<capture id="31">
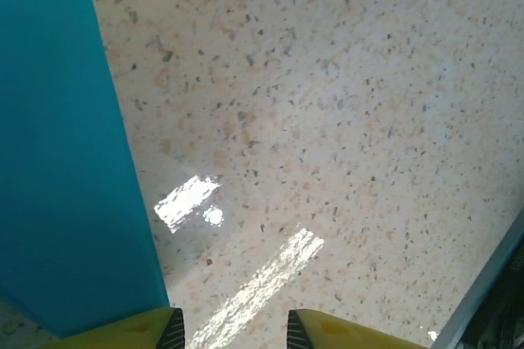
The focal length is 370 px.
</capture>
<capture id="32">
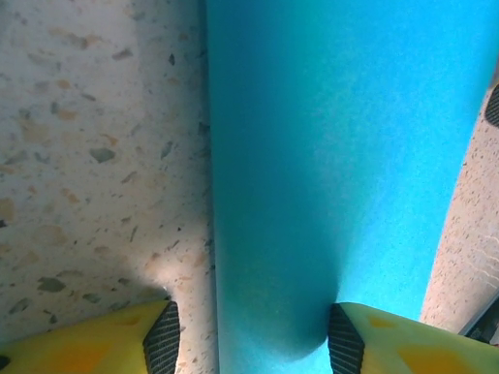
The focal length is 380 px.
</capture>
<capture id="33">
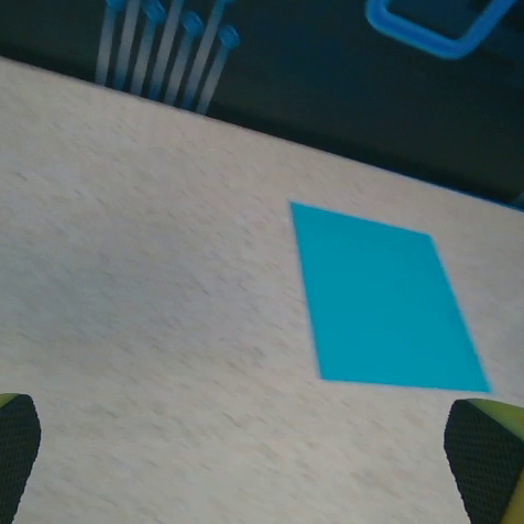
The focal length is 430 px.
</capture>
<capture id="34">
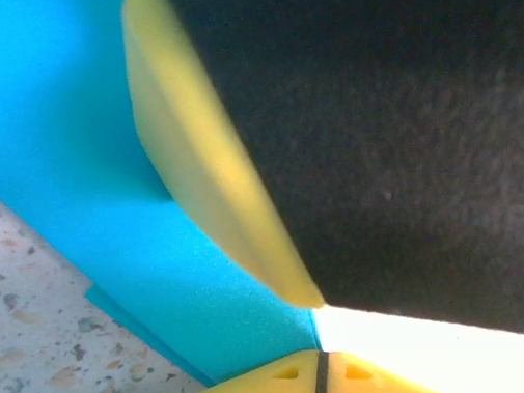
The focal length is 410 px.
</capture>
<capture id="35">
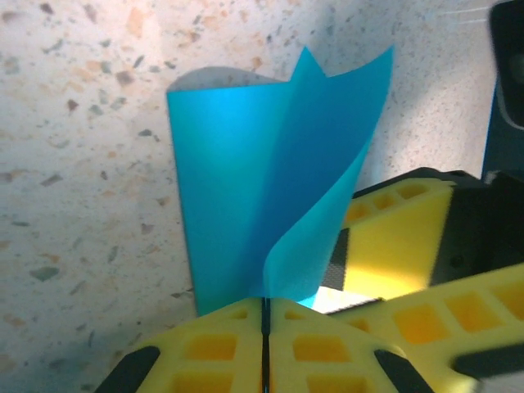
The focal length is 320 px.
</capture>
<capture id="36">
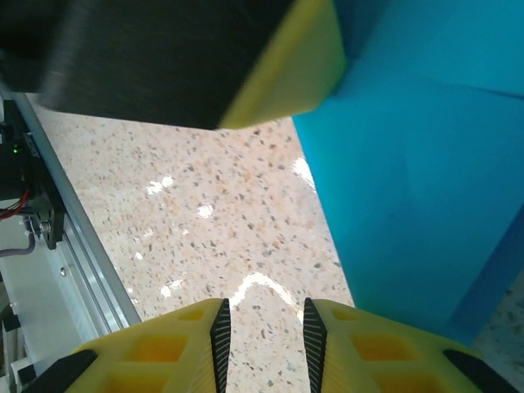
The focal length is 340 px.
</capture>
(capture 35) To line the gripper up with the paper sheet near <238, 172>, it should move 0.3 inches left and 1.5 inches up.
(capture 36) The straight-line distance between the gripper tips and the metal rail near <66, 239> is 12.8 inches.
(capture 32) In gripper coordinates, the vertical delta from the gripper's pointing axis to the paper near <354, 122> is 2.0 inches up.
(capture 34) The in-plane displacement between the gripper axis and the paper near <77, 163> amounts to 1.5 inches left and 2.1 inches up.
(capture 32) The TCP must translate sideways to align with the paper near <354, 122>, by 0.7 inches right.
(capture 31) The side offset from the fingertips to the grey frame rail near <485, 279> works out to 7.4 inches right.
